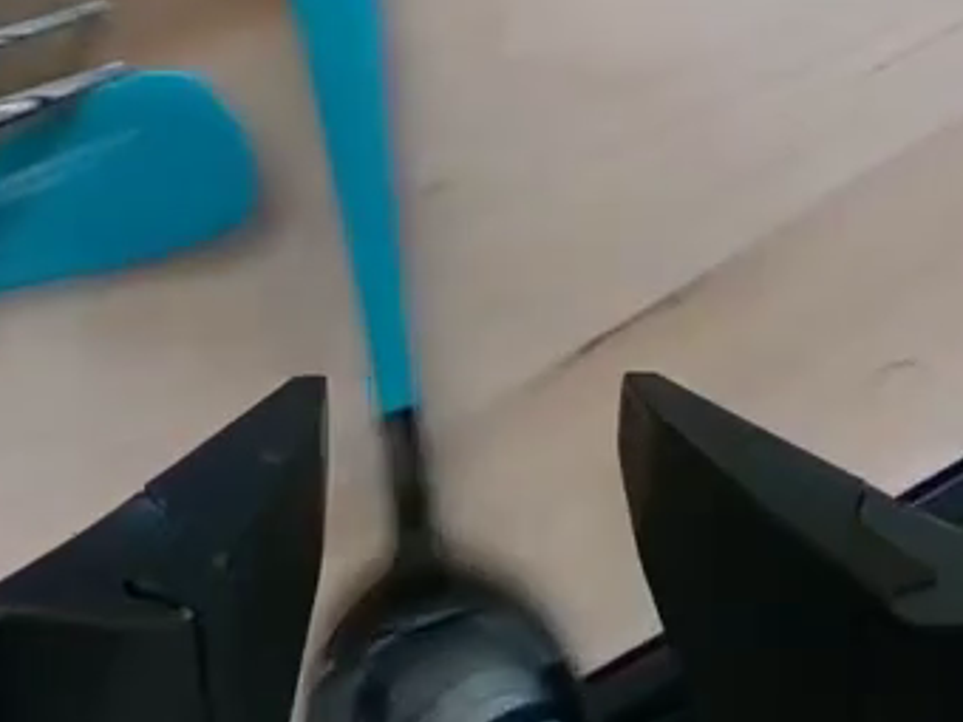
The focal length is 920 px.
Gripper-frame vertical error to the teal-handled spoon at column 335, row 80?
Up 1.5 inches
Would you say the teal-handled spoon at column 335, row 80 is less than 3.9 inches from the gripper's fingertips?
Yes
